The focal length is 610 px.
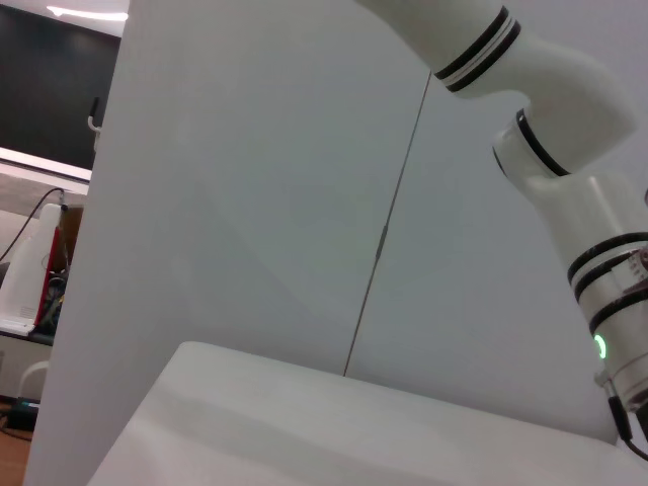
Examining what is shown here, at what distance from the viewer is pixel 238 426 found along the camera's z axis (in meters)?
0.55

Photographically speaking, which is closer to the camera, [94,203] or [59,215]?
[94,203]

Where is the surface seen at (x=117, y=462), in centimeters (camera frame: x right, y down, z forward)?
(-15.4, 15.8, 44.8)

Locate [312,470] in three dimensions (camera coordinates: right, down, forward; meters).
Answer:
(-0.015, 0.187, 0.511)

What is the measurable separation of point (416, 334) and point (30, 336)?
0.69 metres

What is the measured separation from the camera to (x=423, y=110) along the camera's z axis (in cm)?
73.7

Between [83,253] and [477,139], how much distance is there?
1.603 ft

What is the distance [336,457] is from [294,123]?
38.2 cm

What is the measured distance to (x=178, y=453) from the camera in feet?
1.58

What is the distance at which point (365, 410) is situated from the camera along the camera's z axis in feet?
2.19

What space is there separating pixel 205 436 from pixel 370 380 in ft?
0.97

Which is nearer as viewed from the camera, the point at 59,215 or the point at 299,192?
the point at 299,192

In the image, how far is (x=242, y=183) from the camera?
2.397 ft

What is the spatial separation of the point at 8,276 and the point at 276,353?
607mm

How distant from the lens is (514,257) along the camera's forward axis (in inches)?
30.27

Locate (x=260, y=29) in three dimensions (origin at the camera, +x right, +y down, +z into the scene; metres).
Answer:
(-0.081, -0.248, 0.711)

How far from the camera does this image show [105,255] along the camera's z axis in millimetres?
728

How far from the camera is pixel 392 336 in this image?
76.6cm

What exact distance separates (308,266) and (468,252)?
20.0cm

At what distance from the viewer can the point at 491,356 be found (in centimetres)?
78.0
